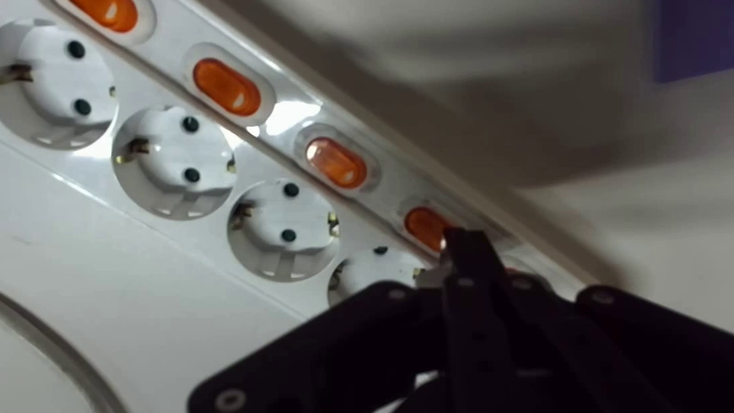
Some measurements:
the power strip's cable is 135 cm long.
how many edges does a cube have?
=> twelve edges
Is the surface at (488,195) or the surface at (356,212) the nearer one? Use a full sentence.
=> In the comparison between the surface at (488,195) and the surface at (356,212), the closer to the camera is the surface at (356,212).
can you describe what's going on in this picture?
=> a white power strip with round sockets and a row of orange switches runs diagonally across a pale surface. a black gripper reaches in from the bottom, with its tip right by one of the switches. there's also a purple patch in the top right corner and a curved edge in the bottom left.
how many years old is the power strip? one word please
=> unknown
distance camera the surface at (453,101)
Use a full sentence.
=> Looking through the camera, the surface at (453,101) is about 19.5 cm away.
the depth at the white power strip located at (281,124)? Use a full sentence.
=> Looking through the camera, the white power strip located at (281,124) is about 16.1 cm away.
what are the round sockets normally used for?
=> they're for plugging in electrical devices so they get power.
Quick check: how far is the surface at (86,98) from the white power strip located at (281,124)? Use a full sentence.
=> The Euclidean distance from the surface at (86,98) to the white power strip located at (281,124) measures 6.9 cm.
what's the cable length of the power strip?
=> 135 cm
